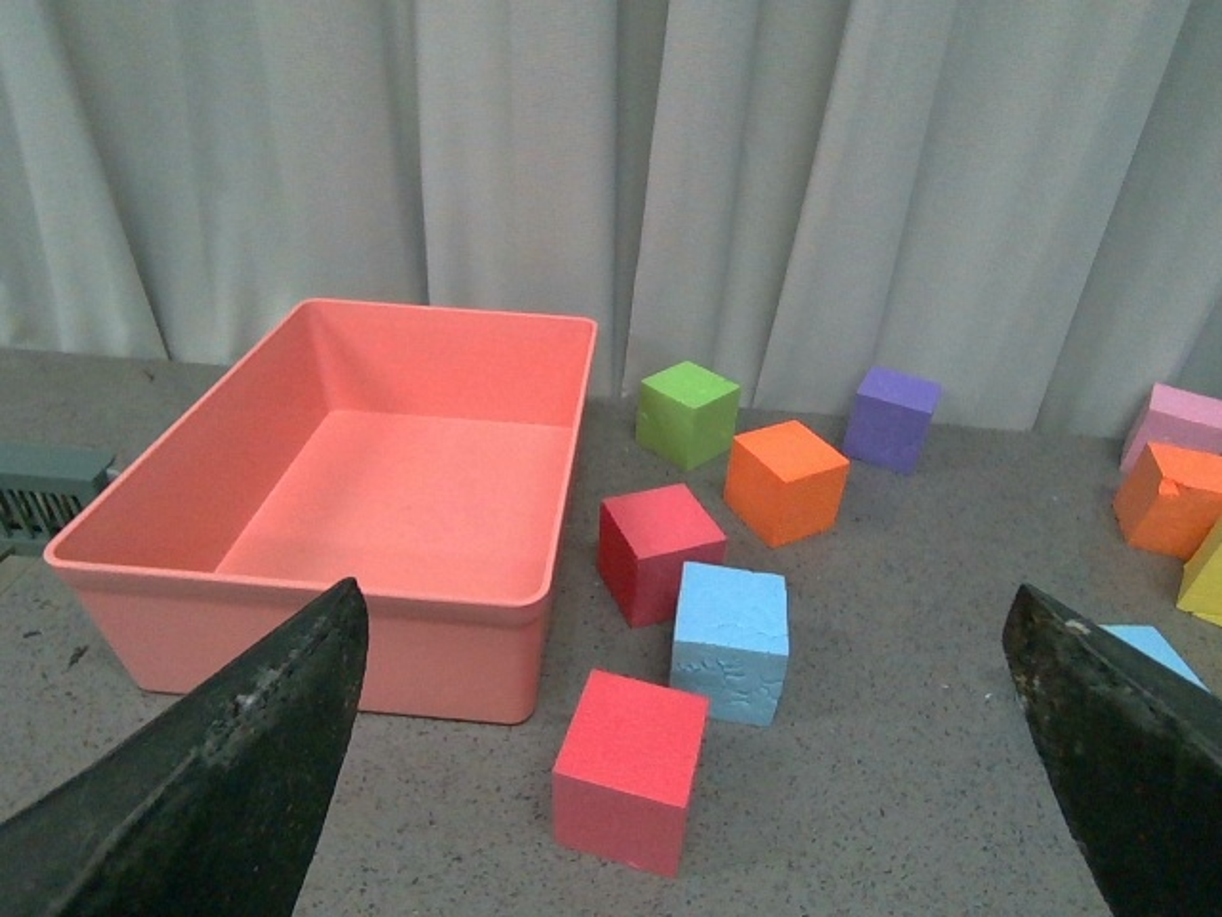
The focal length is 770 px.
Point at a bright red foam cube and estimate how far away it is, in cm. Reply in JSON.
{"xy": [631, 753], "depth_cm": 33.6}
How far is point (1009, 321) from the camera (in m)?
0.65
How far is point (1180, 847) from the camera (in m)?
0.07
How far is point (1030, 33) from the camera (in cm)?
54.3
